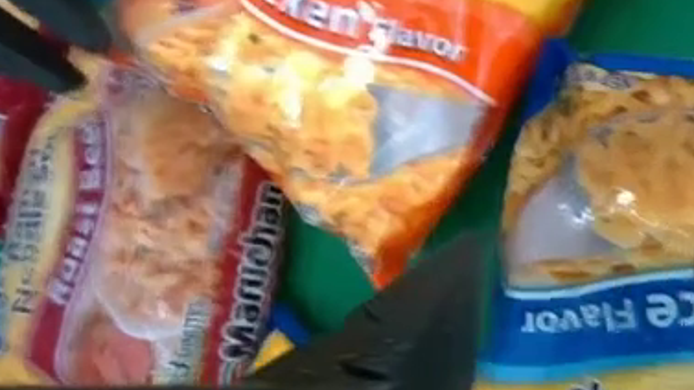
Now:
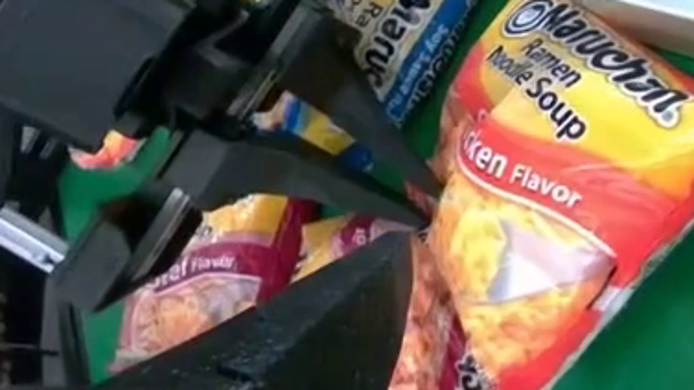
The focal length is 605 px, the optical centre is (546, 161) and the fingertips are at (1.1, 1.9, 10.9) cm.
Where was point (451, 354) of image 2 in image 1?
[235, 228]
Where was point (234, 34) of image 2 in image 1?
out of view
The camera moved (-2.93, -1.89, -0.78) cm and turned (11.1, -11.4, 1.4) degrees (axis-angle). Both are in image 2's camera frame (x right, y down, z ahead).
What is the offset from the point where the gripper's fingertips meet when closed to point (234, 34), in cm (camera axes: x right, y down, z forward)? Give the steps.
In image 1: out of view, so can't triangulate
Depth ≈ 20.4 cm
Right of the camera = (x − centre x) × depth / focal length = (234 − 546) × 20.4 / 605 = -10.5 cm
Down from the camera = (y − centre y) × depth / focal length = (34 − 161) × 20.4 / 605 = -4.3 cm
Offset = (right, down, depth) − fingertips = (-10.5, -4.3, 20.4) − (1.1, 1.9, 10.9) = (-11.6, -6.2, 9.5) cm
Between the fingers? no
